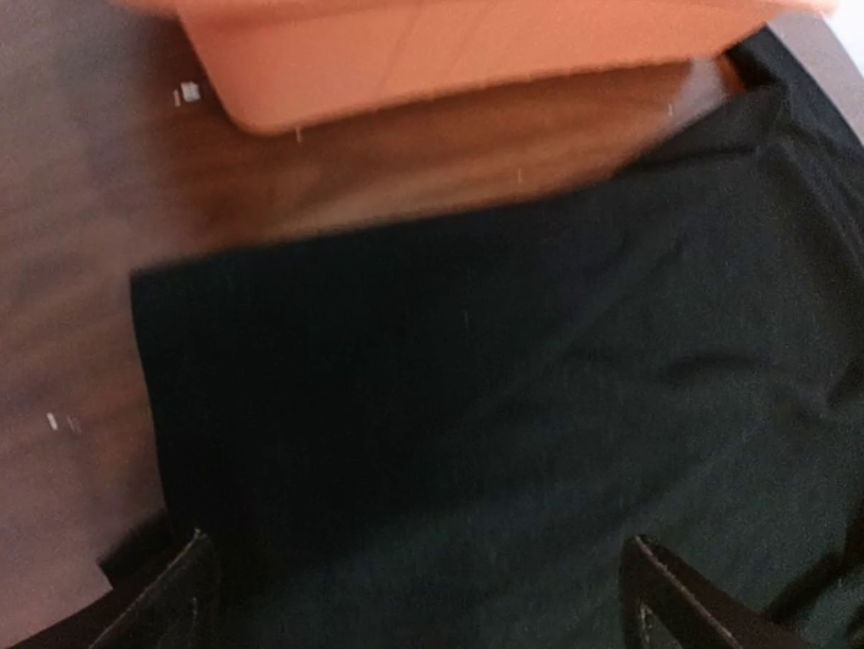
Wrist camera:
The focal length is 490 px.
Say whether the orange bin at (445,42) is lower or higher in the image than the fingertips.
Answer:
higher
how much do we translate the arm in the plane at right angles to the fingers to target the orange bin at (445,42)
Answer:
0.9 centimeters right, then 11.1 centimeters up
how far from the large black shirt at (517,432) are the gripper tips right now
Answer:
about 8.2 centimeters
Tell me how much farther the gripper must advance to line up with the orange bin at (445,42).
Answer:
about 10.9 centimeters
